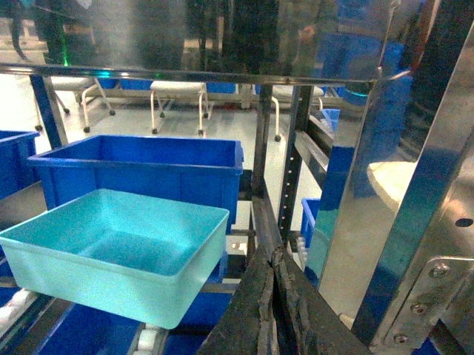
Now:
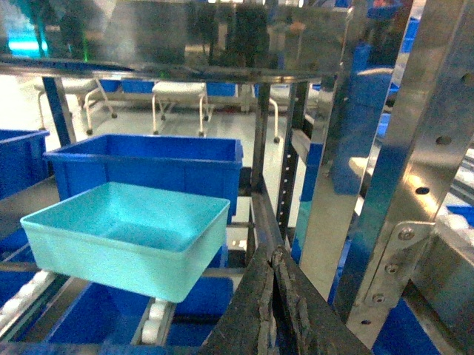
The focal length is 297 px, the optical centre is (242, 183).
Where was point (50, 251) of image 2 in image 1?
[30, 269]
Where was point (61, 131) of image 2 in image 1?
[51, 132]
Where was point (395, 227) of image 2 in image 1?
[426, 263]
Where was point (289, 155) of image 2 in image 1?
[292, 158]
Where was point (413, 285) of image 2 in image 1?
[443, 325]
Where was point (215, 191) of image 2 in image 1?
[214, 198]
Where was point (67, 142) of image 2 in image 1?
[58, 143]
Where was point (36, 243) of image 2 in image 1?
[14, 260]
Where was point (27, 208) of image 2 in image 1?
[12, 215]
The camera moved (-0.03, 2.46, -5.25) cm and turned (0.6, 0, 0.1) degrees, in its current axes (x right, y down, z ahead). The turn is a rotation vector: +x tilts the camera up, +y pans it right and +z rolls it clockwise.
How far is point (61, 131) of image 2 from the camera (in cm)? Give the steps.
Match in image 1: (51, 132)
Lens distortion: small
Corrected for the turn = (51, 132) rotated by (-0.6, 0, -0.1) degrees = (51, 136)
Parallax in x = 51 - 61 = -10 px
Pixels from centre = 51 - 242 = -191 px
Depth = (focal length × move right - pixels from centre × move ahead) / parallax = (297 × (-0.03) - (-191) × (-5.25)) / (-10) = (-8.91 - 1002.75) / (-10) = -1011.66 / (-10) = 101.2 cm
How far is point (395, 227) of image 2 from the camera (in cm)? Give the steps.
Match in image 1: (426, 263)
Lens distortion: small
Corrected for the turn = (426, 263) rotated by (-0.6, 0, -0.1) degrees = (427, 266)
Parallax in y = 266 - 227 = 39 px
Pixels from centre = 266 - 183 = 83 px
Depth = (focal length × move down - pixels from centre × move ahead) / parallax = (297 × 2.46 - 83 × (-5.25)) / 39 = (730.62 - (-435.75)) / 39 = 1166.37 / 39 = 29.9 cm
